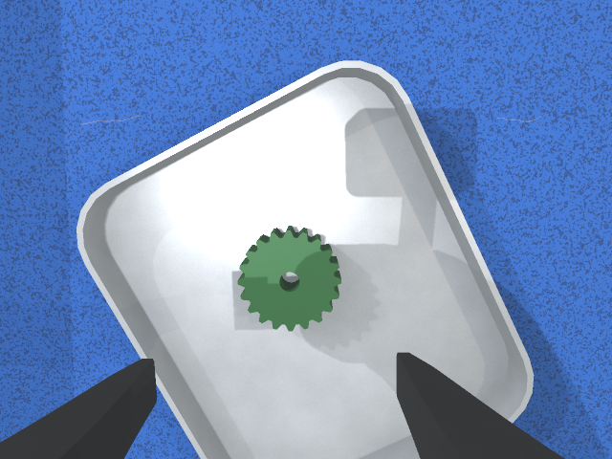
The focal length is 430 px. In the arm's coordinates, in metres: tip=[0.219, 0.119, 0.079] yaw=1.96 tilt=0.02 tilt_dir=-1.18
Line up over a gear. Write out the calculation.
Gear: pixel (286, 294)
Where the gripper would land: (293, 278)
Error right in the image: about -0.002 m
Error up in the image: about -0.003 m
Image right, in the arm's axes = (cos(yaw), sin(yaw)) = (cos(1.96), sin(1.96)) = (-0.379, 0.925)
Image up, in the arm's axes = (-sin(yaw), cos(yaw)) = (-0.925, -0.379)
Move = error right * image right + error up * image up = -0.002 * (-0.379, 0.925) + (-0.003) * (-0.925, -0.379) = (0.004, -0.001) m
Goal = tip + move = (0.219, 0.119) + (0.004, -0.001) = (0.223, 0.118) m
Distance to move = sqrt(0.004^2 + (-0.001)^2) = 0.004 m
Lined up before moving (within 0.02 m)? 0.004 < 0.02, so yes
